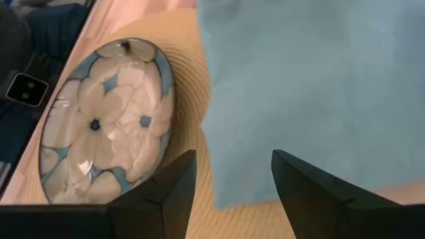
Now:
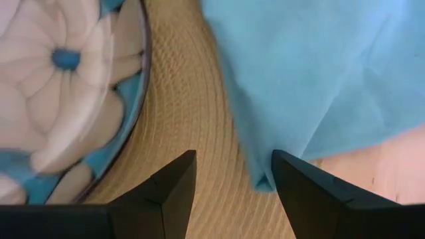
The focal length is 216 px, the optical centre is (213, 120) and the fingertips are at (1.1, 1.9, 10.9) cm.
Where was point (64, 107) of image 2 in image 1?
[141, 147]
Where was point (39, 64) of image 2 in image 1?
[135, 124]
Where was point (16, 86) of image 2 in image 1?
[125, 136]
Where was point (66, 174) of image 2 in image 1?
[135, 183]
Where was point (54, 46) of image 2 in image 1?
[142, 115]
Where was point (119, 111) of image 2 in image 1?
[158, 151]
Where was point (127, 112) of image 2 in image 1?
[161, 152]
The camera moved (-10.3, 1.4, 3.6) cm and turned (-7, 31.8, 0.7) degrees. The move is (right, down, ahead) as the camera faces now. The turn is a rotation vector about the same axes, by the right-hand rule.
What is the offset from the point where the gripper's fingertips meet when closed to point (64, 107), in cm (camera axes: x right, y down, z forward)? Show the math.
Same point in image 1: (141, 147)
Lens distortion: small
Without the rotation = (141, 147) rotated by (7, -31.8, -0.7) degrees = (-44, 128)
Disparity in x = -44 - 64 = -108 px
Pixels from centre = -44 - 213 = -257 px
Depth = (focal length · move right - pixels from centre · move ahead) / disparity = (216 · (-10.3) - (-257) · 3.6) / (-108) = (-2224.8 - (-925.2)) / (-108) = -1299.6 / (-108) = 12.0 cm
Right of the camera = (x - centre x) · depth / focal length = (64 - 213) · 12.0 / 216 = -8.3 cm
Down from the camera = (y - centre y) · depth / focal length = (107 - 120) · 12.0 / 216 = -0.7 cm
From the fingertips = (right, down, depth) - fingertips = (-8.3, -0.7, 12.0) - (1.1, 1.9, 10.9) = (-9.4, -2.6, 1.1) cm
Between the fingers? no
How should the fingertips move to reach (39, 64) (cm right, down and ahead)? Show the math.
Same point in image 1: (135, 124)
Lens distortion: small
Without the rotation = (135, 124) rotated by (7, -31.8, -0.7) degrees = (-62, 94)
Disparity in x = -62 - 39 = -101 px
Pixels from centre = -62 - 213 = -275 px
Depth = (focal length · move right - pixels from centre · move ahead) / disparity = (216 · (-10.3) - (-275) · 3.6) / (-101) = (-2224.8 - (-990)) / (-101) = -1234.8 / (-101) = 12.2 cm
Right of the camera ≈ -10.0 cm
Down from the camera ≈ -3.2 cm
From the fingertips = (right, down, depth) - fingertips = (-10.0, -3.2, 12.2) - (1.1, 1.9, 10.9) = (-11.1, -5.1, 1.3) cm
Between the fingers? no
